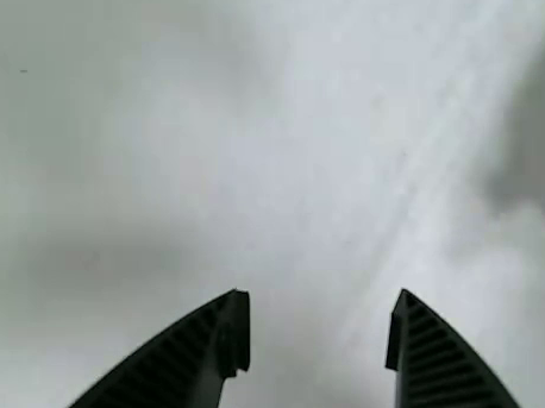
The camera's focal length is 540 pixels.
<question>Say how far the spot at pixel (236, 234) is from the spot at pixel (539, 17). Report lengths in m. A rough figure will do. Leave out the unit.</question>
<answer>0.11</answer>
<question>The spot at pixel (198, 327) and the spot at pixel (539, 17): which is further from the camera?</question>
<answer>spot at pixel (539, 17)</answer>
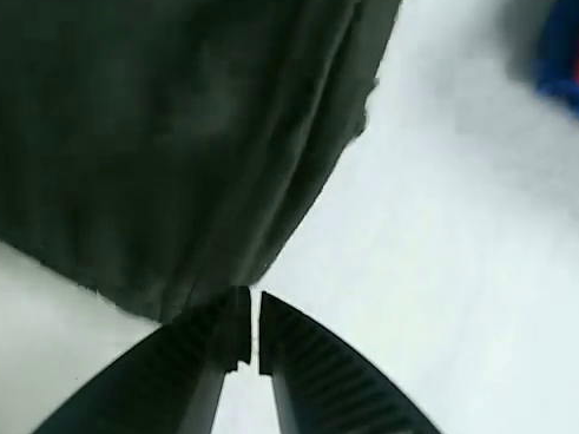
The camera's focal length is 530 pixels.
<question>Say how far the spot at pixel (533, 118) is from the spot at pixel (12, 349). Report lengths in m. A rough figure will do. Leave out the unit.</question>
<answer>0.21</answer>
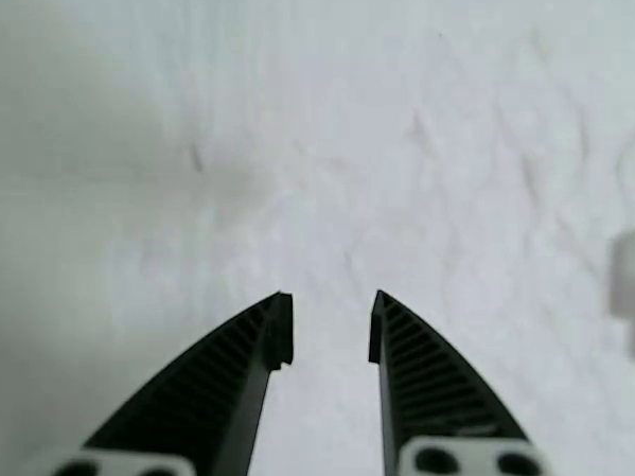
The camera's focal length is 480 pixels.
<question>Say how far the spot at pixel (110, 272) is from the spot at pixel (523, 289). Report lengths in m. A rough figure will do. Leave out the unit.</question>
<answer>0.15</answer>
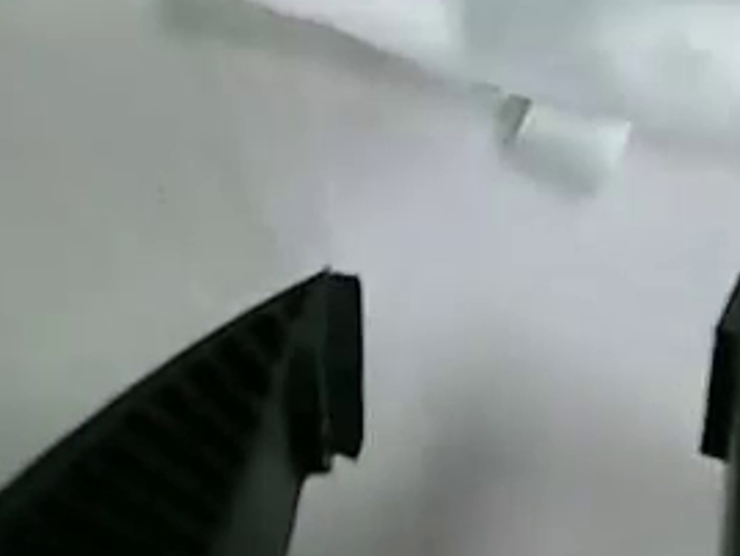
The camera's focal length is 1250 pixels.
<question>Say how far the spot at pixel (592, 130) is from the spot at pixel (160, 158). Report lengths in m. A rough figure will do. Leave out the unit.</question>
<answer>0.06</answer>
